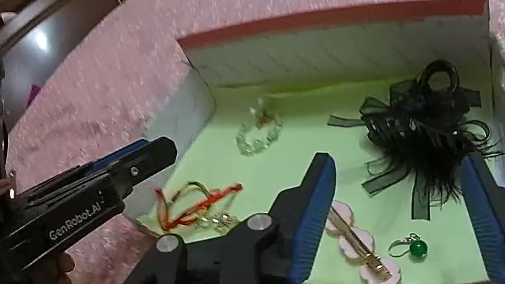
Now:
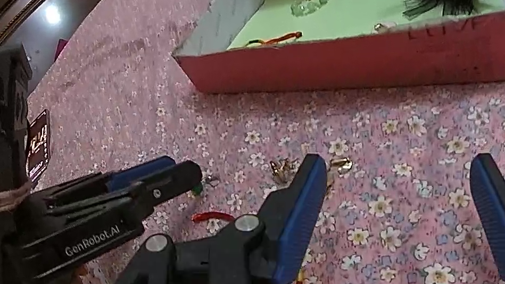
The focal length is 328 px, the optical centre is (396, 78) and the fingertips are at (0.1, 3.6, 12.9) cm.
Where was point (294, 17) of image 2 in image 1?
[238, 154]
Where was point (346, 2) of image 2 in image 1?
[299, 143]
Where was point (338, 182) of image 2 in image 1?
out of view
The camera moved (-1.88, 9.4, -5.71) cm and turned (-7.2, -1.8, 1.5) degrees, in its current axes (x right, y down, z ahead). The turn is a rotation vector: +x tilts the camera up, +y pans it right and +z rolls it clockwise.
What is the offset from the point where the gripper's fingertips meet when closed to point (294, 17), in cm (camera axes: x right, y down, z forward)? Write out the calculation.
In image 1: (238, 154)
Lens distortion: too large to triangulate
Depth by eye: about 30.9 cm
Right of the camera: about -10.1 cm
Down from the camera: about -6.0 cm
Offset = (right, down, depth) - fingertips = (-10.1, -6.0, 30.9) - (0.1, 3.6, 12.9) = (-10.2, -9.6, 18.0) cm
Between the fingers? no
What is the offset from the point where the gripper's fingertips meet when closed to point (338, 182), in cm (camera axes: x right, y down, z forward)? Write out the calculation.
In image 1: out of view, so can't triangulate
Depth by eye: about 16.5 cm
Right of the camera: about -3.1 cm
Down from the camera: about 5.5 cm
Offset = (right, down, depth) - fingertips = (-3.1, 5.5, 16.5) - (0.1, 3.6, 12.9) = (-3.2, 1.9, 3.6) cm
Between the fingers? no
